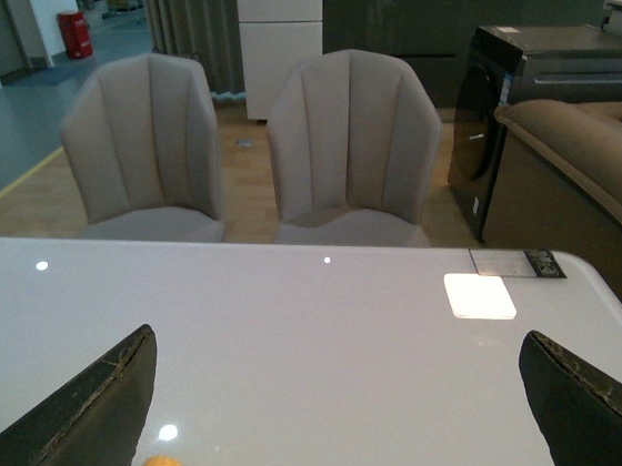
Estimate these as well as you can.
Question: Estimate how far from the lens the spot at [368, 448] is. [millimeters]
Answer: Maybe 456 millimeters.

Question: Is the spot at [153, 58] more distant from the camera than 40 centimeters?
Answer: Yes.

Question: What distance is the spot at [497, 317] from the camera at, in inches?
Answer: Its depth is about 24.8 inches.

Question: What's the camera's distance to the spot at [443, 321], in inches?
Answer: It's 24.6 inches away.

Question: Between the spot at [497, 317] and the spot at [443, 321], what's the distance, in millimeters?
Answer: They're about 78 millimeters apart.

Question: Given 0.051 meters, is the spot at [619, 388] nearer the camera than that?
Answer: No.

